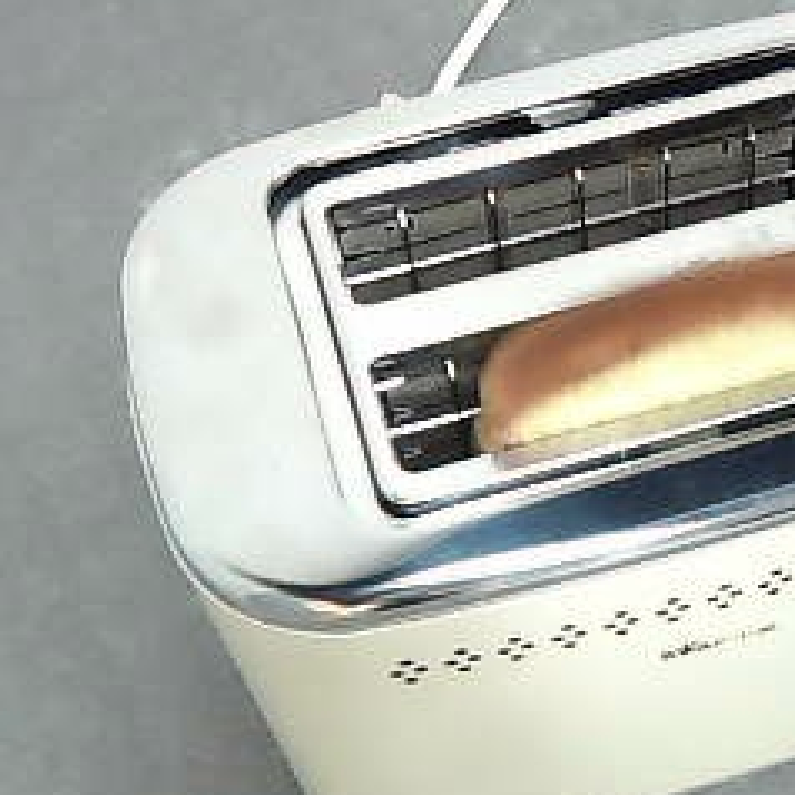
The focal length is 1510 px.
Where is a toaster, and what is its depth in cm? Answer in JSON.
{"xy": [489, 646], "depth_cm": 36.6}
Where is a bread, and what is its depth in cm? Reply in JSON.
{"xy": [699, 345], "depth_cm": 35.5}
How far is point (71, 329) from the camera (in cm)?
61.9
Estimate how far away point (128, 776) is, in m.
0.52
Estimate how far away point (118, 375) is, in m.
0.61
